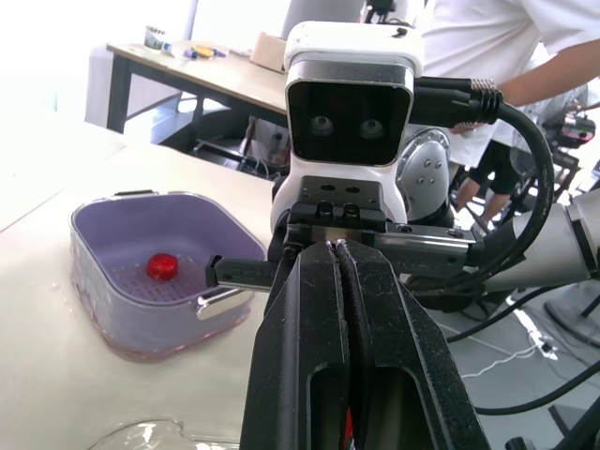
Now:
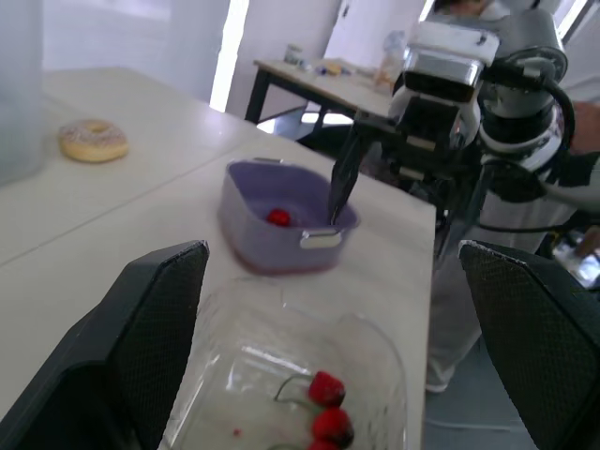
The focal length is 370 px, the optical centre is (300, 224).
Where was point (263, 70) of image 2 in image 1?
[121, 57]
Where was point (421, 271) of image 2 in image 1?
hidden
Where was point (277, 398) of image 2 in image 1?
out of view
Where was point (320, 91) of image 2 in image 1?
[193, 78]
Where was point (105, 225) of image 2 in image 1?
out of view
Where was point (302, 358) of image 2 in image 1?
out of view
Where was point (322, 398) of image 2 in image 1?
out of view
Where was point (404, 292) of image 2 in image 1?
hidden
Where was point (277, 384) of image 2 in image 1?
out of view
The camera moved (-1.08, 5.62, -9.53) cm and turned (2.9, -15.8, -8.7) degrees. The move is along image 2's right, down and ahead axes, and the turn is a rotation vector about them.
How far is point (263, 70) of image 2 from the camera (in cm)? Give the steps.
Match in image 1: (121, 57)
Lens distortion: small
With the camera's turn undone = (121, 57) rotated by (-2.9, 15.8, 8.7) degrees = (259, 76)
Parallax in y = 76 - 70 = 6 px, too small to triangulate
Depth ≈ 138.7 cm
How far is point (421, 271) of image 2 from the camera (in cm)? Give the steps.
Match in image 1: hidden, so can't triangulate
Depth ≈ 53.4 cm
